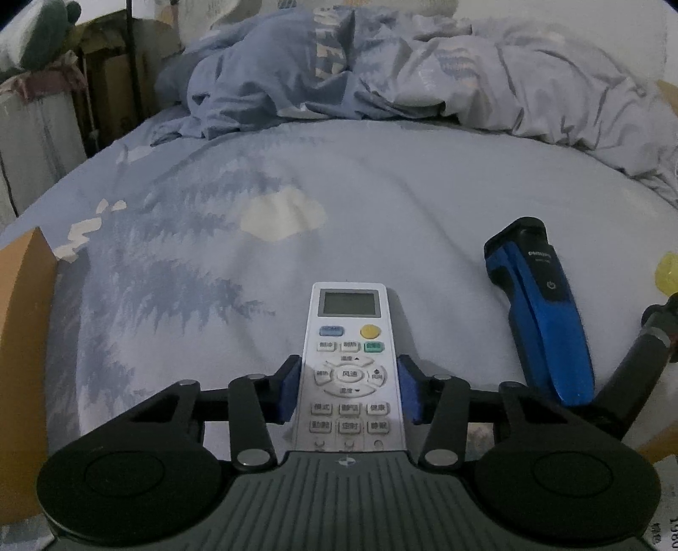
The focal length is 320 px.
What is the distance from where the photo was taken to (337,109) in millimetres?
491

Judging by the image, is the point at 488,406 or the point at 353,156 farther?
the point at 353,156

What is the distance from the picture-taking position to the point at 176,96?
26.75 inches

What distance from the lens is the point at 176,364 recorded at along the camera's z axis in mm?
154

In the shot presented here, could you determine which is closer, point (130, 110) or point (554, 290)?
point (554, 290)

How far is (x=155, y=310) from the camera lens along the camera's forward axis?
18.2 cm

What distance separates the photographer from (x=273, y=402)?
99mm

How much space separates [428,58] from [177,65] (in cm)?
72.3

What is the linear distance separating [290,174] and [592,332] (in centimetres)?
31.9

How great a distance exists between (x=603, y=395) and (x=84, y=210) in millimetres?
537

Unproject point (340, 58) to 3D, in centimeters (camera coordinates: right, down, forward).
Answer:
(-2.1, -45.6, 50.0)

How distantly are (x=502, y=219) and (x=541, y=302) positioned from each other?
0.14 meters

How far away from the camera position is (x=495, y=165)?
0.38 metres

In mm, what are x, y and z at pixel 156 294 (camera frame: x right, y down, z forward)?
(-136, 3, 192)

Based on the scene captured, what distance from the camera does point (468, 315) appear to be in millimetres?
187

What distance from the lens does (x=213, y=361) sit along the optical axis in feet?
0.52

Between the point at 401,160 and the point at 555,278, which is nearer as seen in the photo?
the point at 555,278
